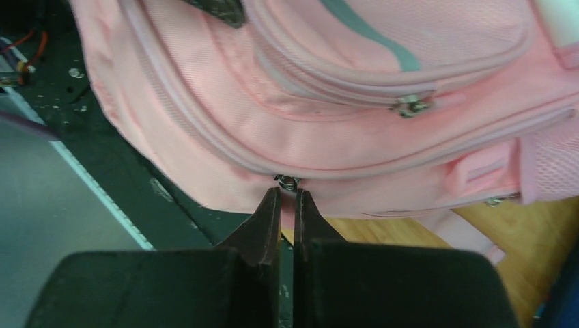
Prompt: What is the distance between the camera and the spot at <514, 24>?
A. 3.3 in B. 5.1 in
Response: B

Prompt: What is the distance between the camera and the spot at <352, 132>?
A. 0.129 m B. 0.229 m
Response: A

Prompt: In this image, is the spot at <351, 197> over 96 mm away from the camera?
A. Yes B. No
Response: A

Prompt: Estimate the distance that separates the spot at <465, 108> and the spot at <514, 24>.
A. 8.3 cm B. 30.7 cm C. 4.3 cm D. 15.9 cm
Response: C

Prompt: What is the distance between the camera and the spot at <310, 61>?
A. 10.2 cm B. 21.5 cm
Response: A

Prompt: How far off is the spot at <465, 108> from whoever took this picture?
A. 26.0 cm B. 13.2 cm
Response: B

